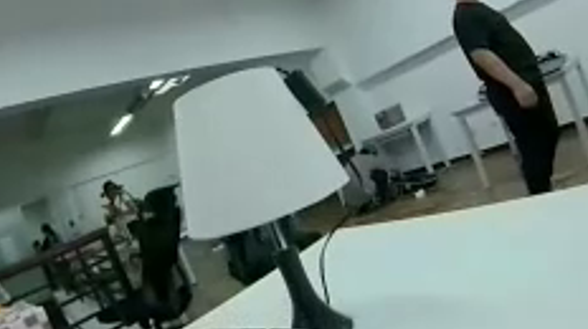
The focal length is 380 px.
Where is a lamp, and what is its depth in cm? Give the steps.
Position in the image: (264, 170)
Edge pixels: (187, 215), (317, 200)
Size in pixels = √((317 − 187)² + (215 − 200)²) = 131 px
Real size ≈ 15.2 cm
Depth = focal length × real size / size in pixels = 380 × 15.2 / 131 = 44.1 cm
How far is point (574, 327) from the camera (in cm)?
27.6
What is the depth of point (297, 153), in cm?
42.0
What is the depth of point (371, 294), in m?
0.56
